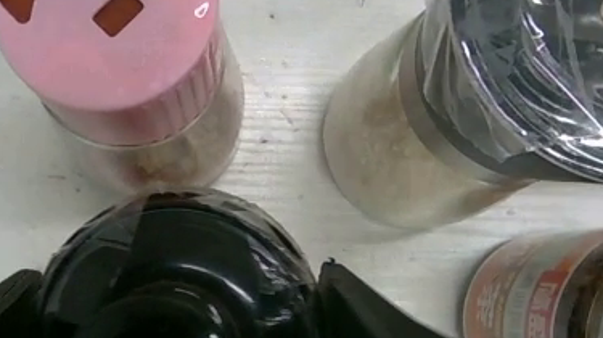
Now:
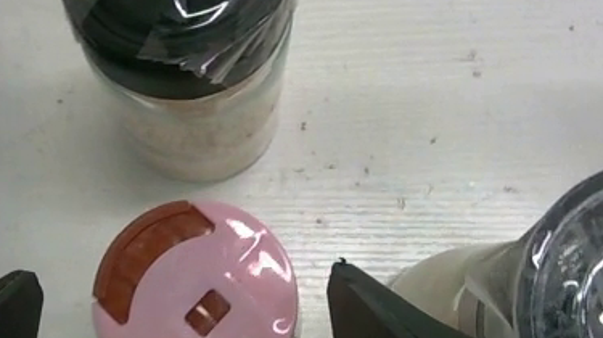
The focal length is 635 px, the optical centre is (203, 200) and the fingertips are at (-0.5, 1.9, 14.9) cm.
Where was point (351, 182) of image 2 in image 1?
out of view
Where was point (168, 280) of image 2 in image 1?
out of view
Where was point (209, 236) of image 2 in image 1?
out of view
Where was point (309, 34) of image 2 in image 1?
out of view
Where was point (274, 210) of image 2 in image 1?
[225, 4]
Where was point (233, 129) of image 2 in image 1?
out of view
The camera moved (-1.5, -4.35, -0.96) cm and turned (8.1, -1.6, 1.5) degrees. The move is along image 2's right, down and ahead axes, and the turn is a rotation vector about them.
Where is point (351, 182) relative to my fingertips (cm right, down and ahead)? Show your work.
In image 1: out of view, so can't triangulate
Depth ≈ 25.4 cm
Right of the camera = (x - centre x) * depth / focal length = (351 - 203) * 25.4 / 635 = 5.9 cm
Down from the camera = (y - centre y) * depth / focal length = (182 - 200) * 25.4 / 635 = -0.7 cm
Offset = (right, down, depth) - fingertips = (5.9, -0.7, 25.4) - (-0.5, 1.9, 14.9) = (6.4, -2.6, 10.5) cm
Between the fingers? no
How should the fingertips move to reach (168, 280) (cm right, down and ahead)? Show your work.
In image 1: out of view, so can't triangulate
Depth ≈ 14.1 cm
Right of the camera = (x - centre x) * depth / focal length = (168 - 203) * 14.1 / 635 = -0.8 cm
Down from the camera = (y - centre y) * depth / focal length = (280 - 200) * 14.1 / 635 = 1.8 cm
Offset = (right, down, depth) - fingertips = (-0.8, 1.8, 14.1) - (-0.5, 1.9, 14.9) = (-0.3, -0.1, -0.8) cm
Between the fingers? yes
